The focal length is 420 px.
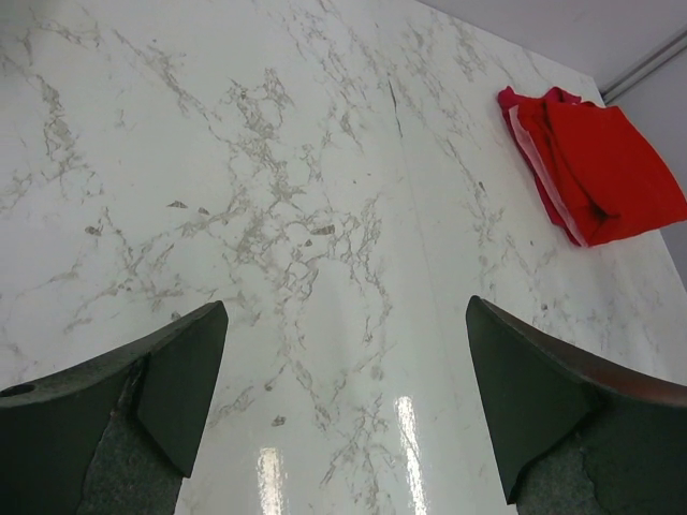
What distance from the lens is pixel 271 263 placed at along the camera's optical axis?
1.147ft

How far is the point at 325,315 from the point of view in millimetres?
355

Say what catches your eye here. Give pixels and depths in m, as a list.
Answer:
- red shirt [601,166]: 0.540 m

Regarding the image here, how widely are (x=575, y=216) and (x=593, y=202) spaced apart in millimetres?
25

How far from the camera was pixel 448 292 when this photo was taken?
428 millimetres

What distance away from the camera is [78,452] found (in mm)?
68

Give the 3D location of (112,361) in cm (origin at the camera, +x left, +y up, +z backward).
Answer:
(5.2, -2.2, -9.2)

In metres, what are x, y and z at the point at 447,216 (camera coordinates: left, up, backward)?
(-0.109, 0.048, -0.471)

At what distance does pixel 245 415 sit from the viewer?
296 millimetres

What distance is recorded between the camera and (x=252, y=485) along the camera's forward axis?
0.921ft

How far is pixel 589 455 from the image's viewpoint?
0.240ft

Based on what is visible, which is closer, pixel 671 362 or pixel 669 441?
pixel 669 441

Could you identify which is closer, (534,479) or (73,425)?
(73,425)

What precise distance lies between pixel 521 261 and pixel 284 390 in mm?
328

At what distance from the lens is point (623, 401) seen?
6.4cm

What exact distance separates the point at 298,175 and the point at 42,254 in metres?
0.212

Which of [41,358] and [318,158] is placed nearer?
[41,358]

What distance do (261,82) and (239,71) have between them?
0.074ft
